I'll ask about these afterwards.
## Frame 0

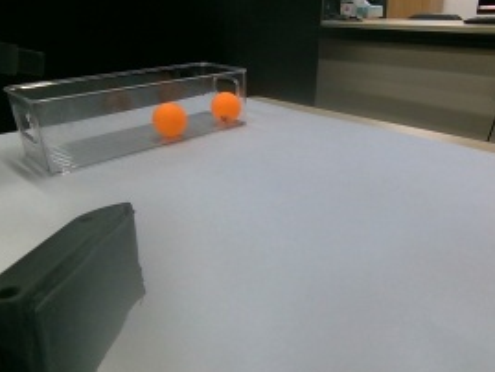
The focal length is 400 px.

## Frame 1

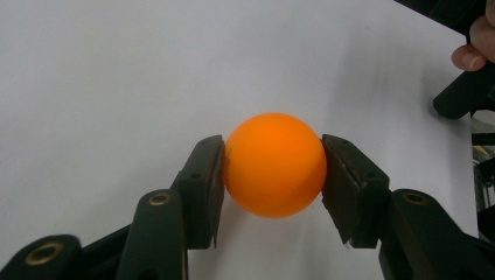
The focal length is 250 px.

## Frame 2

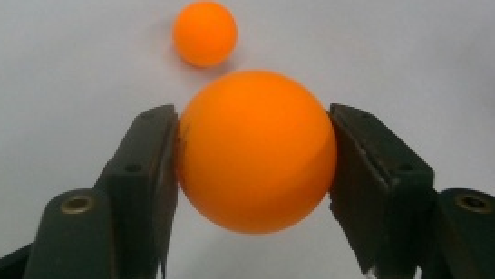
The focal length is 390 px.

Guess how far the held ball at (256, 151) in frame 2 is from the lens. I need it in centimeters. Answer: approx. 7.1 centimetres
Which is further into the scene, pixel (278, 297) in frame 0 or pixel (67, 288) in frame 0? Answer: pixel (278, 297) in frame 0
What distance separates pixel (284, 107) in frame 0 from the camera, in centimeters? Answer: approx. 61.7 centimetres
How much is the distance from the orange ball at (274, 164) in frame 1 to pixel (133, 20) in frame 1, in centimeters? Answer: approx. 17.3 centimetres
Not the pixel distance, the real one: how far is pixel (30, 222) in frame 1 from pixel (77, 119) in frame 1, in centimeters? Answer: approx. 5.4 centimetres
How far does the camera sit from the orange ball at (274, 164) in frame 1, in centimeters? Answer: approx. 7.3 centimetres
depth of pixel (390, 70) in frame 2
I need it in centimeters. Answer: approx. 30.7 centimetres
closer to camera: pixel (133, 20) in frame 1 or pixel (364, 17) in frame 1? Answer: pixel (133, 20) in frame 1
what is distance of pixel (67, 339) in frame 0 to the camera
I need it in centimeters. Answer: approx. 6.8 centimetres
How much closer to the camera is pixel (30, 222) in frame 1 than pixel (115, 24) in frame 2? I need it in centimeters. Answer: 13.3 centimetres
